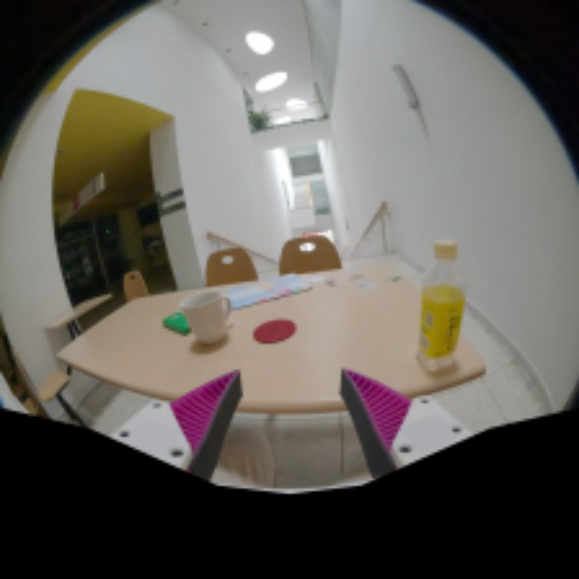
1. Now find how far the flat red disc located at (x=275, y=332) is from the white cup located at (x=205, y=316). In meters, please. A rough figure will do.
about 0.14 m
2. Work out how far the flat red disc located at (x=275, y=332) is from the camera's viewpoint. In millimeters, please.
about 452 mm
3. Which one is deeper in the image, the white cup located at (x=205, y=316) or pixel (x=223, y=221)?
pixel (x=223, y=221)
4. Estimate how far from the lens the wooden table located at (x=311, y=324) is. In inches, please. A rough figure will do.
about 18 in
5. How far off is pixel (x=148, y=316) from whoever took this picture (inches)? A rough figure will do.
about 27 in
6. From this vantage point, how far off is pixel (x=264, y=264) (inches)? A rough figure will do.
about 221 in
